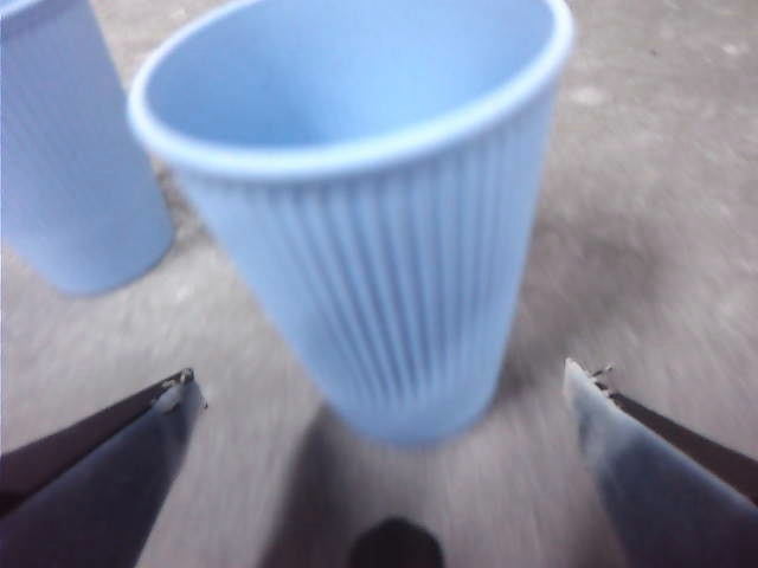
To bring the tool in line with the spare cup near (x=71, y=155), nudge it left.
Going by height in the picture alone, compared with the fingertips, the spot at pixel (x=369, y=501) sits lower.
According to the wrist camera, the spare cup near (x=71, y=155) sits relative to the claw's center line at 5 centimetres up.
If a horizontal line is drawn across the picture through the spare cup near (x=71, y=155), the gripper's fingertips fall below it.
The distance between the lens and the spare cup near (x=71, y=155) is 18 centimetres.
